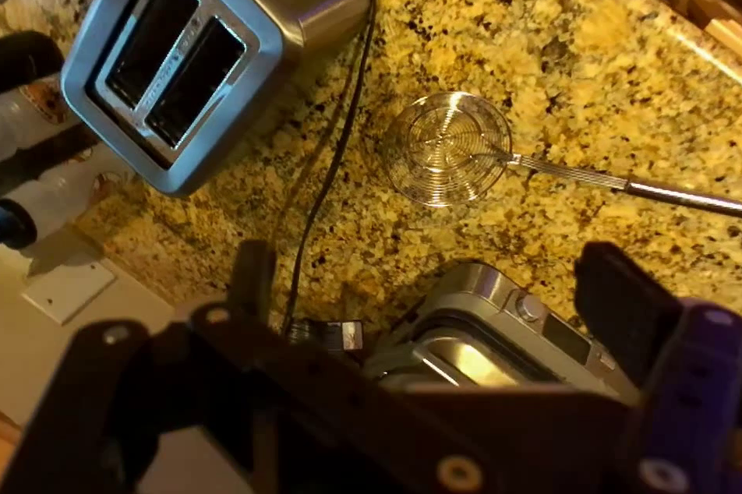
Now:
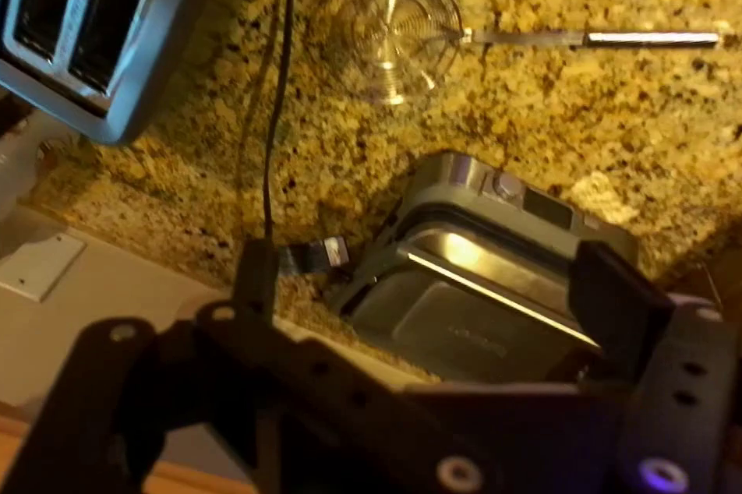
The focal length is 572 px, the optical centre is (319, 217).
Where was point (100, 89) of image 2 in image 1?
[170, 143]
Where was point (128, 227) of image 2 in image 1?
[159, 268]
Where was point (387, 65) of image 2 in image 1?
[435, 169]
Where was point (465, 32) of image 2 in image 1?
[514, 155]
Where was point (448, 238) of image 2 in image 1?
[463, 348]
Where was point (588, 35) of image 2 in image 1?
[631, 182]
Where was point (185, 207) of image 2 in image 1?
[216, 260]
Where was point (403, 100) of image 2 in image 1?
[444, 205]
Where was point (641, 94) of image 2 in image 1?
[674, 248]
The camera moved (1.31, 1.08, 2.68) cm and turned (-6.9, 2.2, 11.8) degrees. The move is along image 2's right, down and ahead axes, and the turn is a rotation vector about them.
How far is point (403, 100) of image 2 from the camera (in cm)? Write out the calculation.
Same point in image 1: (444, 205)
Lens distortion: small
Without the rotation = (444, 205) rotated by (6.9, -2.2, -11.8) degrees = (410, 113)
Shift in y = 113 - 100 = 13 px
Pixels from centre = 113 - 217 = -104 px
Depth = (focal length * move down - pixels from centre * move ahead) / shift = (572 * 1.08 - (-104) * 2.68) / 13 = (617.76 - (-278.72)) / 13 = 896.48 / 13 = 69.0 cm
